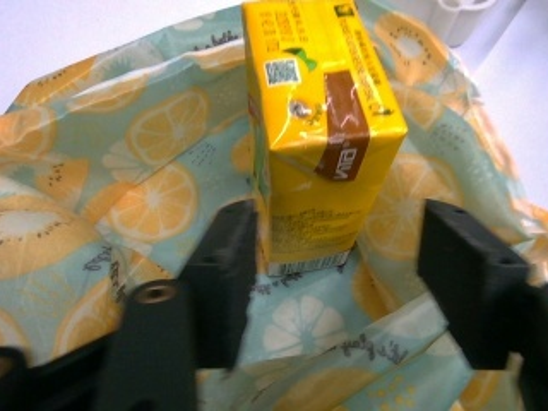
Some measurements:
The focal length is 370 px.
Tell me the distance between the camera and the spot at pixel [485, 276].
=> Its depth is about 6.7 centimeters.
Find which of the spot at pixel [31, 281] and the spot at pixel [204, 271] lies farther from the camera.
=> The spot at pixel [31, 281] is further.
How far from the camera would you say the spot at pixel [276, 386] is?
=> Depth: 10.7 centimeters.
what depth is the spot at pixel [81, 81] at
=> The camera is 17.1 centimeters from the spot at pixel [81, 81].
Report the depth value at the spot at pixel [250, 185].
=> I'd estimate 21.1 centimeters.
